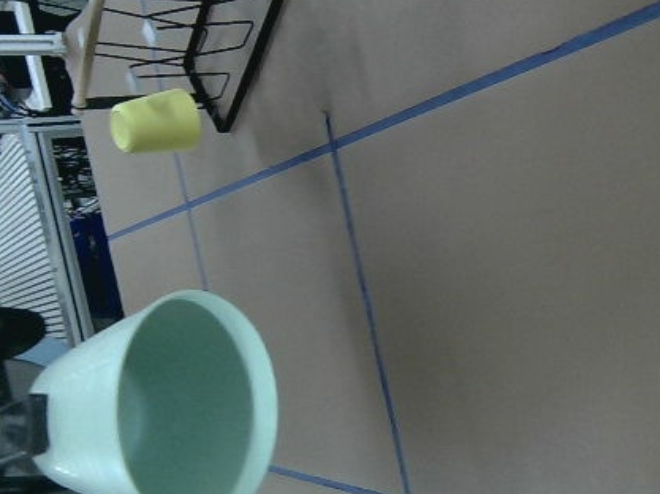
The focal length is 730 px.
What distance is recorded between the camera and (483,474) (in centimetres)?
69.0

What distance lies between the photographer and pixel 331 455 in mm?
915

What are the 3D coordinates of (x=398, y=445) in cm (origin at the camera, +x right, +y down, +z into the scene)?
(7.5, 21.8, 79.6)

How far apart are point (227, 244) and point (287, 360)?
0.195 metres

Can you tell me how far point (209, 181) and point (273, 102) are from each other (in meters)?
0.216

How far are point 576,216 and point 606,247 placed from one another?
0.113 ft

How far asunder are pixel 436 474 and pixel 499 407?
0.445 ft

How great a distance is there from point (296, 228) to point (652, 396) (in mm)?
477

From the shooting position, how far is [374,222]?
0.762m

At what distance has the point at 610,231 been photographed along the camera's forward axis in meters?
0.530

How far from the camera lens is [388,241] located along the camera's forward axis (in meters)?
0.747

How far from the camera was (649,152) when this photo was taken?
494 millimetres

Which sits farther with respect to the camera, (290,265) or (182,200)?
(182,200)

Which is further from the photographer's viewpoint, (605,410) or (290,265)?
(290,265)

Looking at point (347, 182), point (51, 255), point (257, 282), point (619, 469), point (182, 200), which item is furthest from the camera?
point (51, 255)

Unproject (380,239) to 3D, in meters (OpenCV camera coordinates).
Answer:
(0.053, -0.007, 0.757)

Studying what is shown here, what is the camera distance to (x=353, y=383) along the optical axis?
84.6 cm

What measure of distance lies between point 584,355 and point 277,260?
18.24 inches

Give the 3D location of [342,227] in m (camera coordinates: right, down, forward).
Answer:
(0.014, -0.022, 0.809)

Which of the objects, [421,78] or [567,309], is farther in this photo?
[421,78]

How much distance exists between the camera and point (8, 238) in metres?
2.361

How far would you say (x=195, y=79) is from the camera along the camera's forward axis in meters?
1.026

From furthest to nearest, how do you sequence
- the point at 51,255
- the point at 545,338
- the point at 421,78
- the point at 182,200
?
1. the point at 51,255
2. the point at 182,200
3. the point at 421,78
4. the point at 545,338
